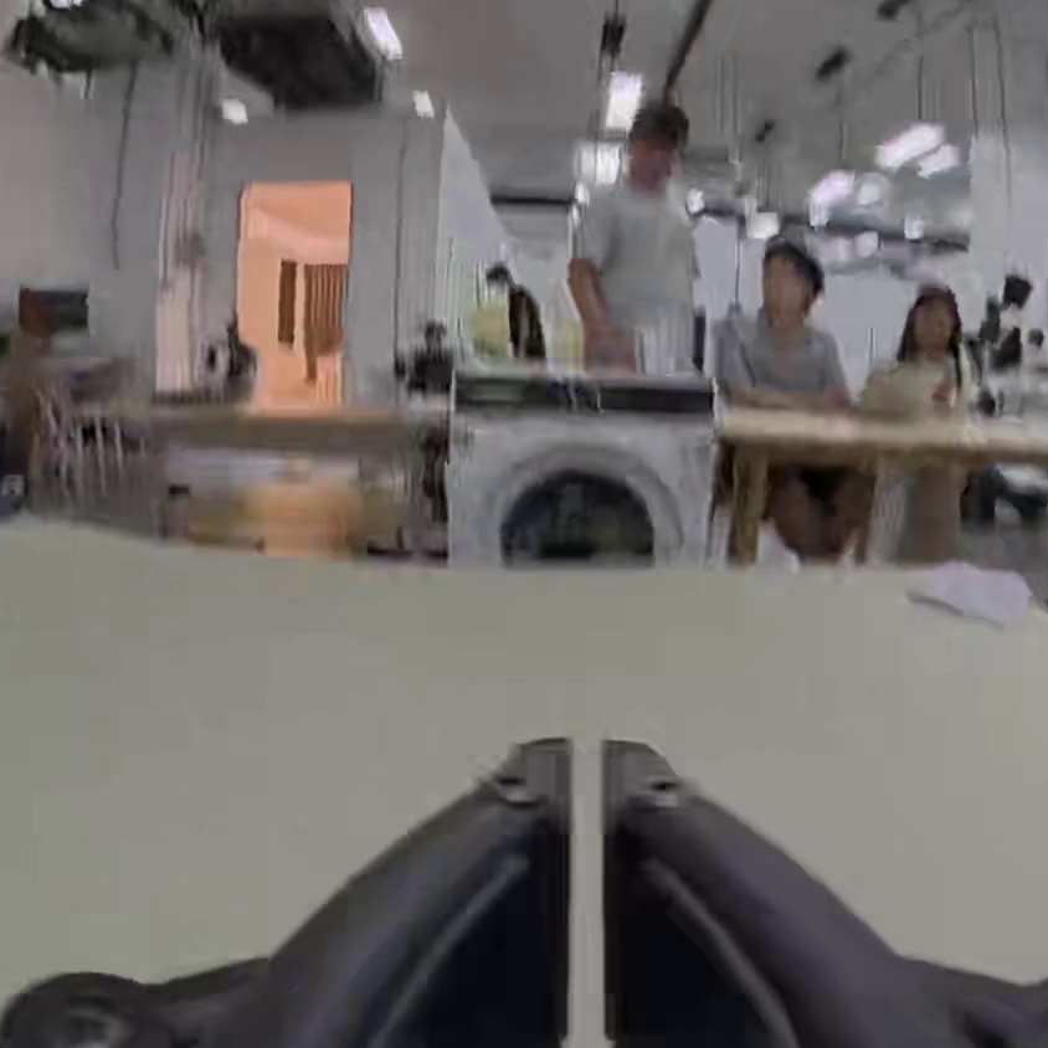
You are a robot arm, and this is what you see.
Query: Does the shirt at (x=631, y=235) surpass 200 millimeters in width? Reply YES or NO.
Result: YES
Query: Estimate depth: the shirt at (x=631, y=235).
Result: 2.08 meters
